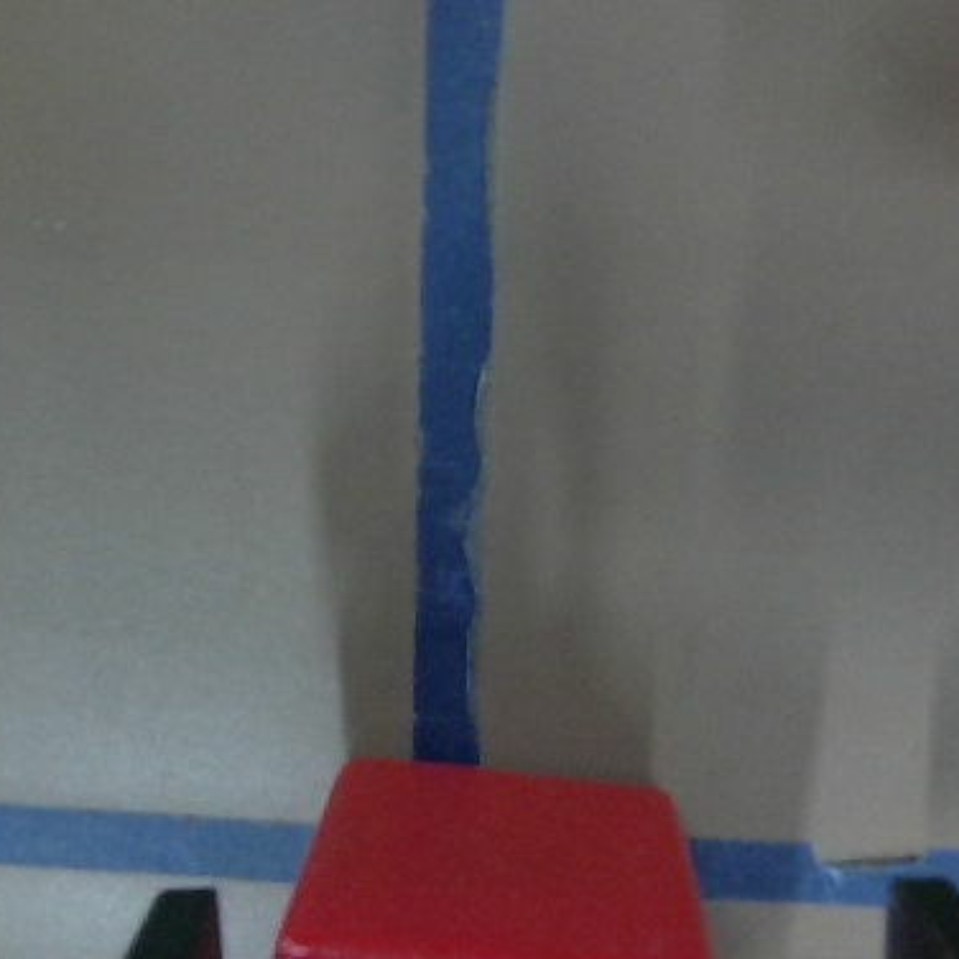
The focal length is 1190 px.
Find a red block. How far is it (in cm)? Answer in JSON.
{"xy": [490, 942], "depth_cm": 13.4}
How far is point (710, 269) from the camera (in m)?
0.160
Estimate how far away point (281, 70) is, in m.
0.158
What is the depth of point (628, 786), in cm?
17.4
